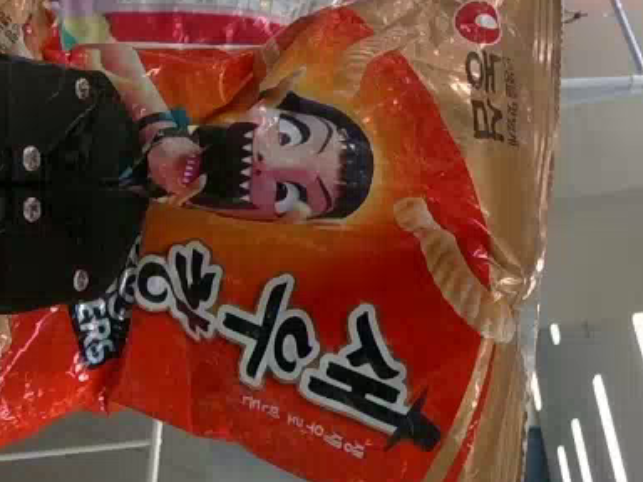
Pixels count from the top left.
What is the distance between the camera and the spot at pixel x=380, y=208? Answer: It's about 157 mm away.
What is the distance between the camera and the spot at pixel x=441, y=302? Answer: It's about 158 mm away.
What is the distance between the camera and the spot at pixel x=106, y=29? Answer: It's about 283 mm away.
